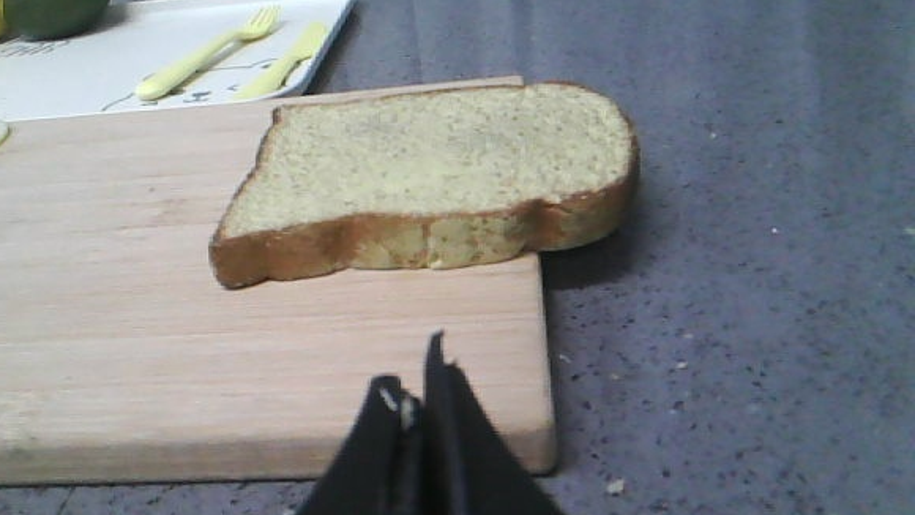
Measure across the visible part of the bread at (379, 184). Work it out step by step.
Physical span ≈ 13.8 cm
Edge pixels: (233, 198), (637, 162)
Span in pixels = sqrt((637 - 233)^2 + (198 - 162)^2) = 406 px
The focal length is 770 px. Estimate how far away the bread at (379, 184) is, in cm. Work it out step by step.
Depth = focal length * physical span / span in pixels = 770 * 13.8 / 406 = 26.2 cm
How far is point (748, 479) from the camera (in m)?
0.183
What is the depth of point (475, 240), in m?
0.243
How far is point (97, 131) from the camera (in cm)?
39.8
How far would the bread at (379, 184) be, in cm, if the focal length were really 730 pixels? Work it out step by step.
Depth = focal length * physical span / span in pixels = 730 * 13.8 / 406 = 24.8 cm
